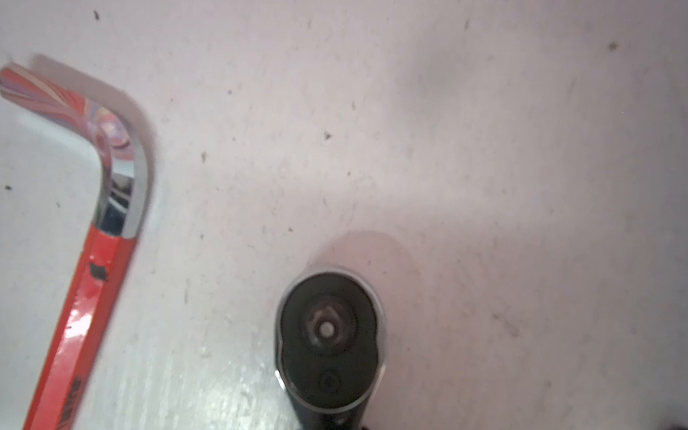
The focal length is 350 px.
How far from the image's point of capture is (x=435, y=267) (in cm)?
9.2

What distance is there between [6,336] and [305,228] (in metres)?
0.104

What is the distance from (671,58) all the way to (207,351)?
13.6 cm

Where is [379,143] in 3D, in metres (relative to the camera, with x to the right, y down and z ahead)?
(0.009, -0.017, 0.095)

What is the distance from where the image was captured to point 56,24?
10.6 cm

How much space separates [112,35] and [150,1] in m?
0.015

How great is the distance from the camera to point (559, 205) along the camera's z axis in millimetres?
90

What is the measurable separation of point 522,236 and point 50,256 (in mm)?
137

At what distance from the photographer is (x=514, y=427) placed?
89mm

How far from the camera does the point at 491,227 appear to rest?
0.299 feet

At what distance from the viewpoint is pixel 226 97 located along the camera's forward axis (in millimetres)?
99

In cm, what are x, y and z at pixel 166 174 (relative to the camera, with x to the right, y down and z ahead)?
(-5.2, -1.1, 10.1)

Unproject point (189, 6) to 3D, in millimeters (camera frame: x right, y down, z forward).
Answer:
(-43, -54, 102)

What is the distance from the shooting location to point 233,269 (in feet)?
0.320

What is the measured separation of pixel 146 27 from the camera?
10.3 centimetres

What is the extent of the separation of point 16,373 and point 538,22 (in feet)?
0.588

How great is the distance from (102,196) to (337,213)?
65 millimetres

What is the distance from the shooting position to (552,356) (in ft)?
0.290
